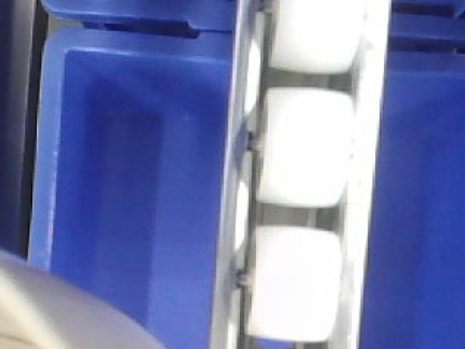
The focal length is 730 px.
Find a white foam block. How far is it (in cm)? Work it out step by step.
Location: (308, 121)
Opposite edges: (302, 207), (312, 88)
Apparent size = sqrt((312 - 302)**2 + (207 - 88)**2) = 119 px
Physical size ~ 3.2 cm
Distance = focal length * physical size / apparent size = 730 * 3.2 / 119 = 19.6 cm
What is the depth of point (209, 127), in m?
0.668
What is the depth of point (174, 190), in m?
0.686
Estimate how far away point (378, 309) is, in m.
0.644
